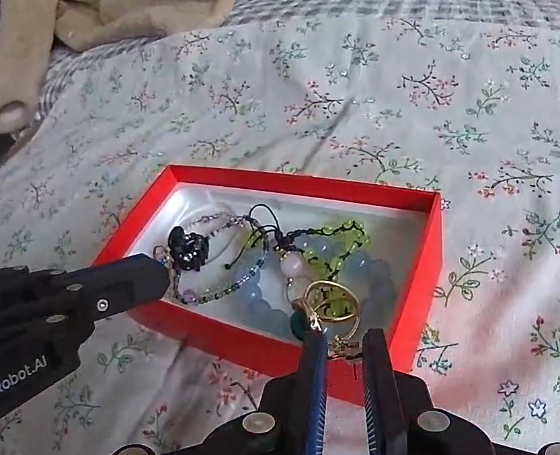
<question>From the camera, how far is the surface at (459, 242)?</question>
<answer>22 centimeters</answer>
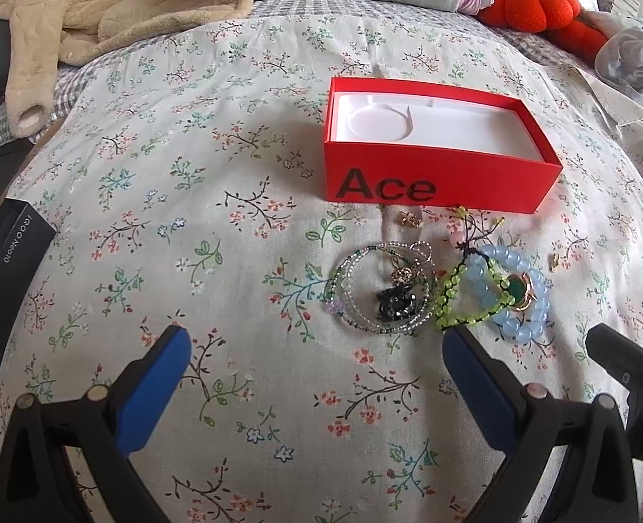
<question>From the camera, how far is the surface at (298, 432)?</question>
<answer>14 centimeters</answer>
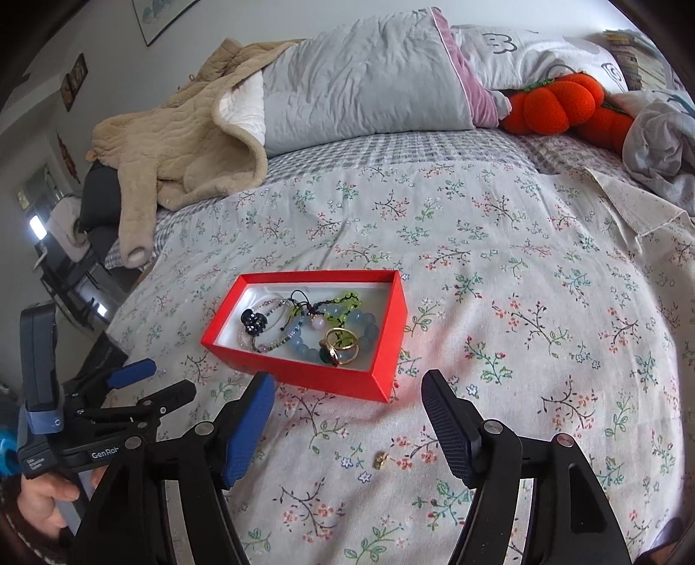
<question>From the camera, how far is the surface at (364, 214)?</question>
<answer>40 centimeters</answer>
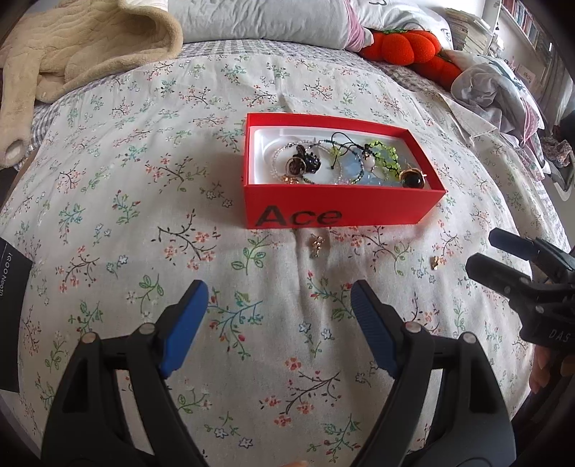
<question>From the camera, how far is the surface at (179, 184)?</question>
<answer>20 centimeters</answer>
